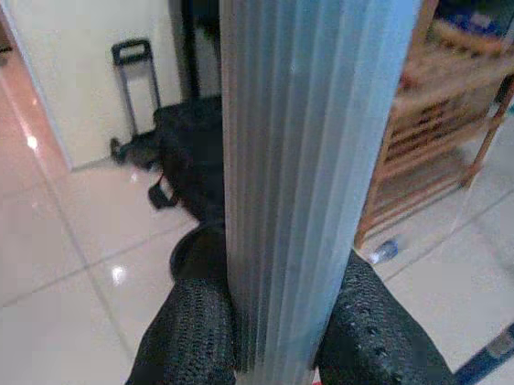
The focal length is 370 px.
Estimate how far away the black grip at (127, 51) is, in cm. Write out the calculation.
Actual size ≈ 13.7 cm
Endpoints: (113, 55), (150, 47)
Size in the image = √((150 - 113)² + (55 - 47)²) = 38 px
Depth = focal length × actual size / size in the image = 370 × 13.7 / 38 = 133.4 cm
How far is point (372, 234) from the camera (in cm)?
112.9
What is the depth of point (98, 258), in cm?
109.2
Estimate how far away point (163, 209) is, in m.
1.241
